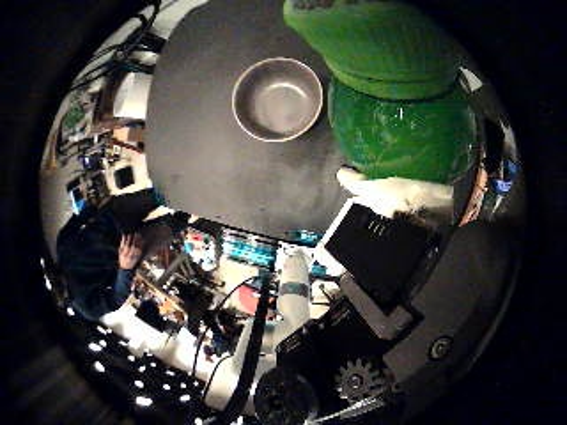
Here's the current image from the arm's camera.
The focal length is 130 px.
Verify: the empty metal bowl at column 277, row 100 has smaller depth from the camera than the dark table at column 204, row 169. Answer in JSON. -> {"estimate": true}
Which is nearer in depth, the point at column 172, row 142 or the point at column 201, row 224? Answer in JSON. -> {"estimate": "point at column 172, row 142"}
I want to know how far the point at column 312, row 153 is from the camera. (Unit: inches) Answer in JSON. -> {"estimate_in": 10.2}
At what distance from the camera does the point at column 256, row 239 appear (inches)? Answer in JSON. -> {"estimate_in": 19.0}
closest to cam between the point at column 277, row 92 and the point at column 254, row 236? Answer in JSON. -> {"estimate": "point at column 277, row 92"}
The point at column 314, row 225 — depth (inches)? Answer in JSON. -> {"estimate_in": 12.8}
